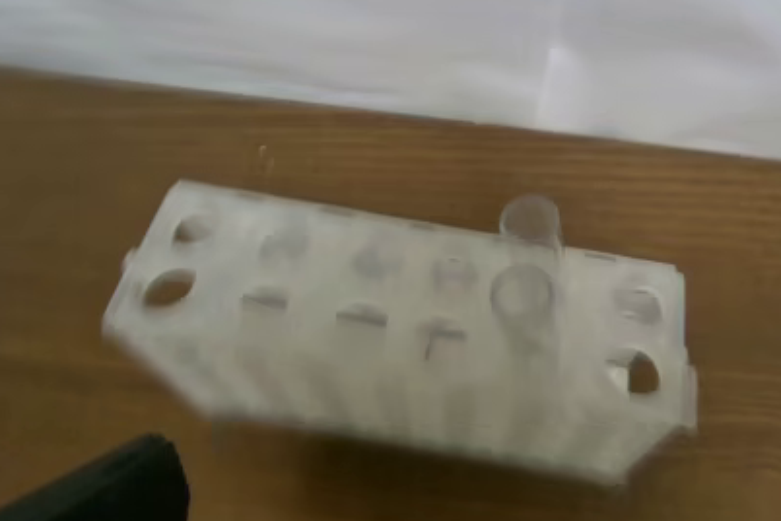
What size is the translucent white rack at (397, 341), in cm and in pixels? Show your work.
Physical span: about 18.7 cm
Opposite edges: (123, 263), (692, 361)
Apparent span = sqrt((692 - 123)^2 + (361 - 263)^2) = 577 px
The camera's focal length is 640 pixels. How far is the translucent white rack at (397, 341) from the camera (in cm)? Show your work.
Distance from the camera = focal length * physical span / apparent span = 640 * 18.7 / 577 = 20.7 cm
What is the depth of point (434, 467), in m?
0.268
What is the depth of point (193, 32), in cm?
33.2
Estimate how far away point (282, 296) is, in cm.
20.3
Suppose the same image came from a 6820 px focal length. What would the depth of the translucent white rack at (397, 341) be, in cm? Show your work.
Distance from the camera = focal length * physical span / apparent span = 6820 * 18.7 / 577 = 221.0 cm
